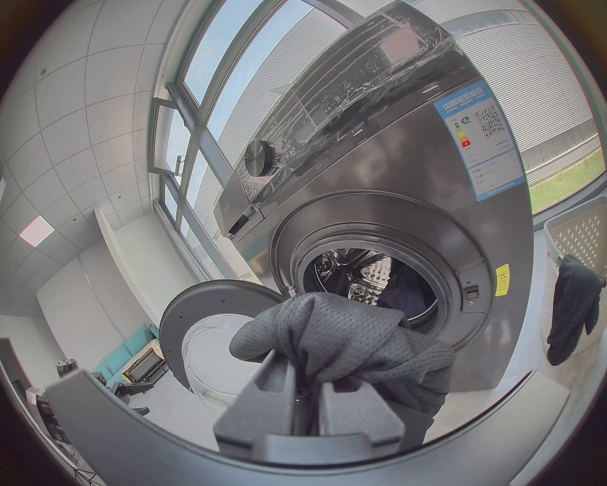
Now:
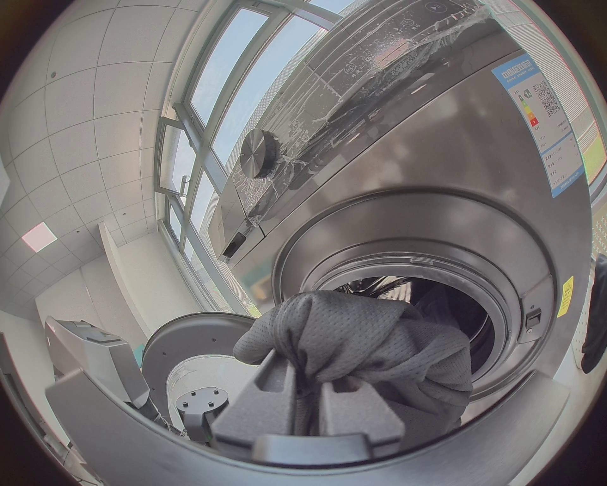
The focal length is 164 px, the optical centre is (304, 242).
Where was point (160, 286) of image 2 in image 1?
[159, 265]
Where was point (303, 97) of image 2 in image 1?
[291, 120]
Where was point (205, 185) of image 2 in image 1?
[199, 163]
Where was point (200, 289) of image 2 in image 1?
[198, 266]
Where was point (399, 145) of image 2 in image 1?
[355, 162]
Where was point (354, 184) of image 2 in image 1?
[326, 186]
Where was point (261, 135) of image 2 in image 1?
[260, 145]
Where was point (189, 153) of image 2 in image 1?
[183, 132]
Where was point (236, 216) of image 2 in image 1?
[240, 202]
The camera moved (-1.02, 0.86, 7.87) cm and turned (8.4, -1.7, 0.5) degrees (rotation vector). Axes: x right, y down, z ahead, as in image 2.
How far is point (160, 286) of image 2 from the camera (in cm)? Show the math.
Match in image 1: (159, 265)
Lens distortion: too large to triangulate
Depth: about 270.0 cm
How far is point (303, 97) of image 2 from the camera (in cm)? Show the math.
Match in image 1: (291, 120)
Lens distortion: too large to triangulate
Depth: about 12.6 cm
